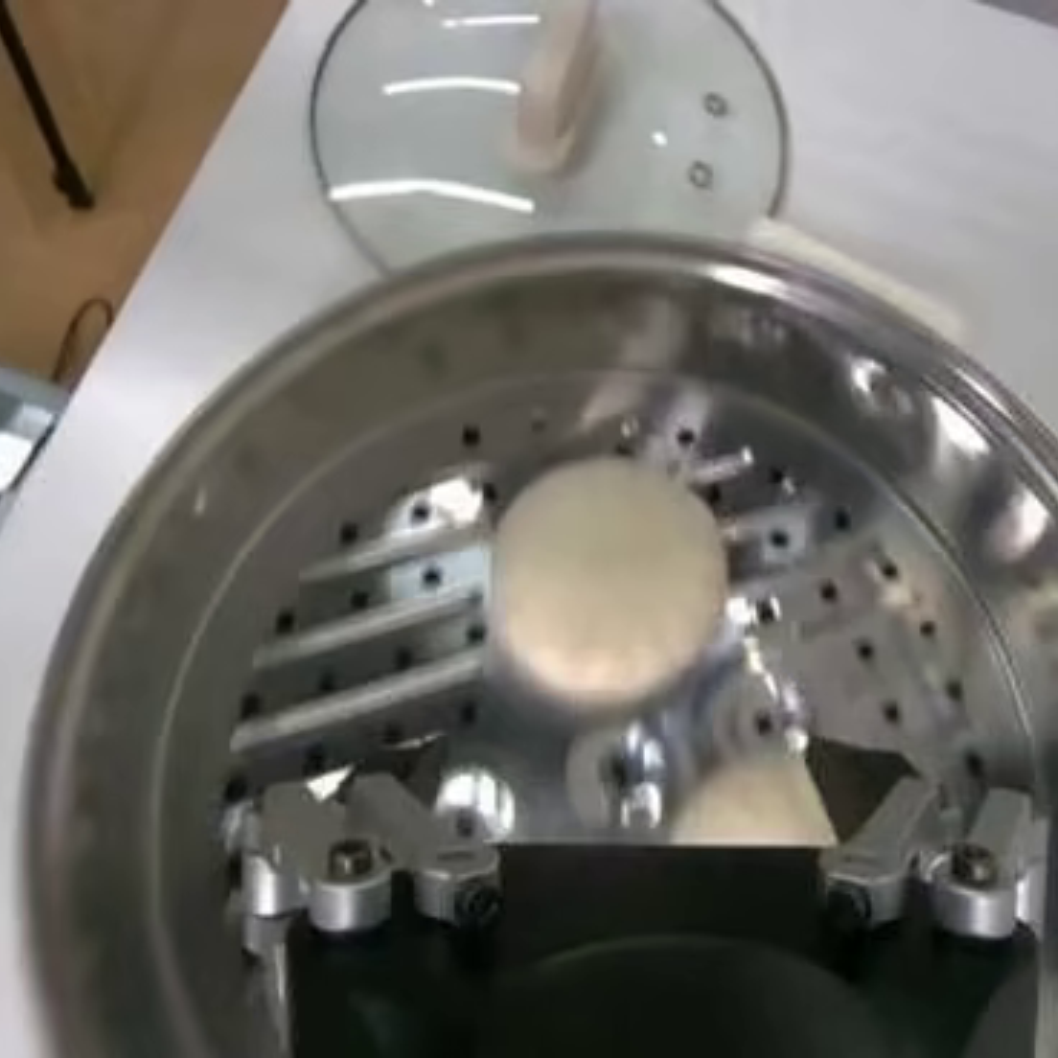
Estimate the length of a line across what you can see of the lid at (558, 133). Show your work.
Physical size ≈ 27.7 cm
Edges: (311, 133), (783, 133)
Size in the image = 783 - 311 = 472 px
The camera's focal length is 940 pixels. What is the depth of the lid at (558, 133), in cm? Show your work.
Distance = focal length * physical size / size in the image = 940 * 27.7 / 472 = 55.2 cm
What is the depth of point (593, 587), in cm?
29.1
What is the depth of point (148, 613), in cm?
26.1
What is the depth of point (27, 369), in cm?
126.6
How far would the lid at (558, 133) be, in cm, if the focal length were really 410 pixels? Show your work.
Distance = focal length * physical size / size in the image = 410 * 27.7 / 472 = 24.1 cm
